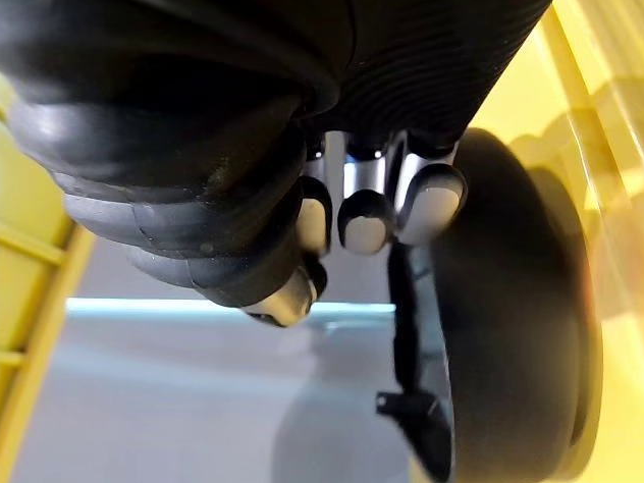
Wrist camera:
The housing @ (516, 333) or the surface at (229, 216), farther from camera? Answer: the housing @ (516, 333)
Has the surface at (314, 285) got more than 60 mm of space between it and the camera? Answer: yes
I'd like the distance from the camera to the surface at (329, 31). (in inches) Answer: 2.2 in
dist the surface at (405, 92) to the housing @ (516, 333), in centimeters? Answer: 9.8 cm
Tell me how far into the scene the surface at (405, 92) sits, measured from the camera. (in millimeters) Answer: 78 mm
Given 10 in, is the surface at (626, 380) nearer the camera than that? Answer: yes
